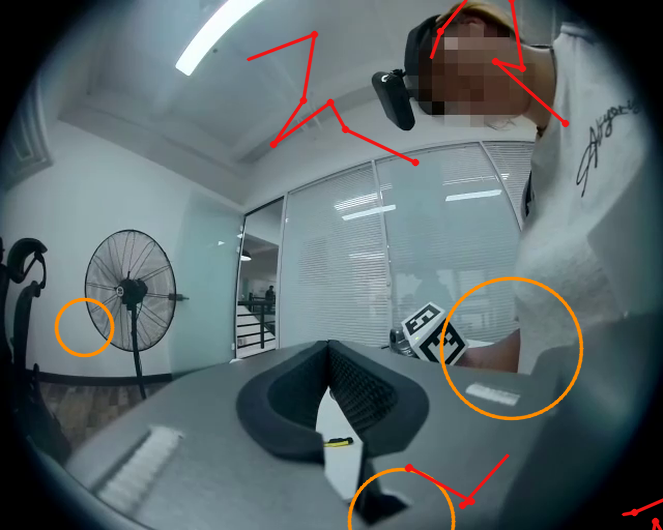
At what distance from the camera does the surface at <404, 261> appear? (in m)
approx. 1.11 metres
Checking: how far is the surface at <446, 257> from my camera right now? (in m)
approx. 0.98 metres
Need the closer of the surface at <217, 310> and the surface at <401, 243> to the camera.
the surface at <401, 243>
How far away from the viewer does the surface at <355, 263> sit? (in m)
approx. 1.29 metres
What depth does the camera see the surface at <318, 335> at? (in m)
approx. 1.31 metres
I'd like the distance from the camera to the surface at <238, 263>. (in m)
approx. 2.13 metres
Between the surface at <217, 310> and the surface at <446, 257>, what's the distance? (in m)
approx. 2.56 metres
